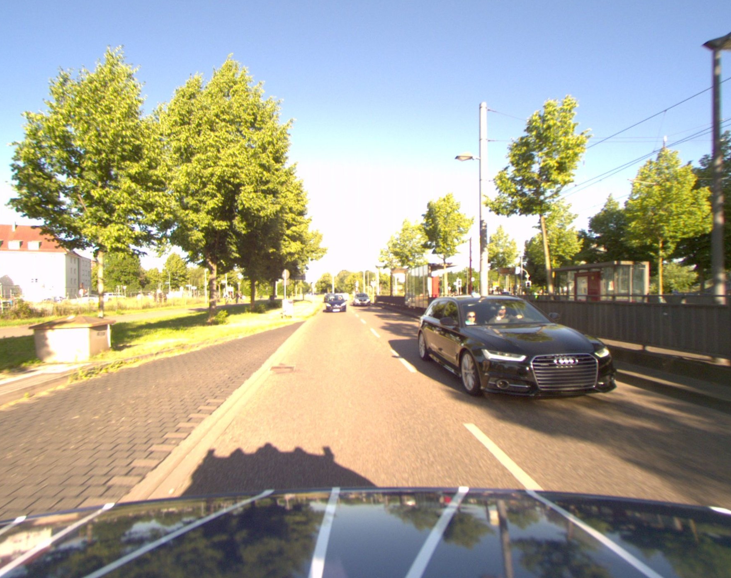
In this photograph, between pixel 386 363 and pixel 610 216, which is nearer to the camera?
pixel 386 363

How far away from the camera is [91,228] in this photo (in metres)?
9.63

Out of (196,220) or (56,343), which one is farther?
(196,220)

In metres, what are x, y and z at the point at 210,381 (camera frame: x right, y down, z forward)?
(-3.03, 1.78, 7.02)

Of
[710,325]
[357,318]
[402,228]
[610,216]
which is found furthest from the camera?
[610,216]

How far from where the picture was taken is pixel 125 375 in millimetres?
7218

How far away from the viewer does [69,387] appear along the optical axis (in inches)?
233

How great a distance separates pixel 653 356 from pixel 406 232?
23.2 m

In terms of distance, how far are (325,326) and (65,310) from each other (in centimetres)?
1715

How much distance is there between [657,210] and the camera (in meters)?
20.7

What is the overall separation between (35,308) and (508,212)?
80.7 ft

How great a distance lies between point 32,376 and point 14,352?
4741mm

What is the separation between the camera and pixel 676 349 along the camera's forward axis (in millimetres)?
6188

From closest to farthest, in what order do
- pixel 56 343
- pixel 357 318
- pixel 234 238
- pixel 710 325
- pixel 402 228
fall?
pixel 710 325, pixel 56 343, pixel 234 238, pixel 357 318, pixel 402 228

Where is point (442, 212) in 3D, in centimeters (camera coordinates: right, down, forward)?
(384, -394, 2007)

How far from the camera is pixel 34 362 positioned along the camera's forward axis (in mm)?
8227

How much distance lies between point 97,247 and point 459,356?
376 inches

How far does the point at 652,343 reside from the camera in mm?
6587

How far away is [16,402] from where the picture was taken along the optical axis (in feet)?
16.2

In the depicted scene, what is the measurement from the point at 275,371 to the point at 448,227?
44.3 ft

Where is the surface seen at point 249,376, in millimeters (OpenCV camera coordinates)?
(-2431, 1792, 7579)

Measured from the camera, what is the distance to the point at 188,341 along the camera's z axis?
11640mm

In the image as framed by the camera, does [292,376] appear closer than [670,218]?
Yes
